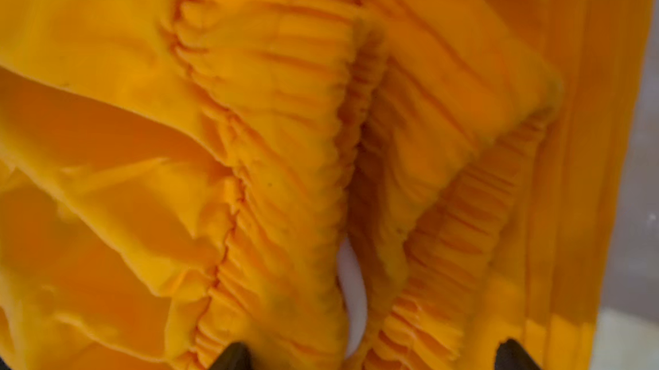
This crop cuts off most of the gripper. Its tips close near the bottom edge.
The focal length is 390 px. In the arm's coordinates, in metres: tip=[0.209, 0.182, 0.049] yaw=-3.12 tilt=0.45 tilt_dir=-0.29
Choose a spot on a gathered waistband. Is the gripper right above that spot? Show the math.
Gathered waistband: pixel (273, 132)
Going straight down, the gripper lands at: (364, 361)
Gap right in the image ≈ -0.015 m
Gap up in the image ≈ 0.055 m
Image right, in the arm's axes = (cos(yaw), sin(yaw)) = (cos(-3.12), sin(-3.12)) = (-1.000, -0.022)
Image up, in the arm's axes = (-sin(yaw), cos(yaw)) = (0.022, -1.000)
Move = gap right × image right + gap up × image up = -0.015 × (-1.000, -0.022) + 0.055 × (0.022, -1.000) = (0.016, -0.055) m
Goal = tip + move = (0.209, 0.182) + (0.016, -0.055) = (0.225, 0.127) m
Distance to move = √(0.016² + (-0.055)²) = 0.057 m
Lined up (within 0.02 m)? 0.057 ≥ 0.02, so no
